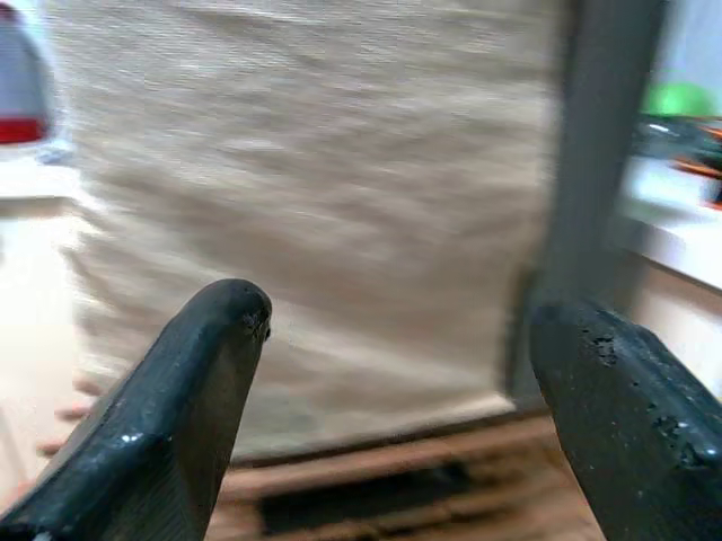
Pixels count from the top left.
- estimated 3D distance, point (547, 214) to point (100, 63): 13 in.
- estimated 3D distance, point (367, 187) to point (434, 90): 3 in.
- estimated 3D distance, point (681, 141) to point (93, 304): 37 in.
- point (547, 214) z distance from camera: 14 in.
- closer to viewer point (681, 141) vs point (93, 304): Point (93, 304).
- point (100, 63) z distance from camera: 10 in.
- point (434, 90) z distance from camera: 12 in.
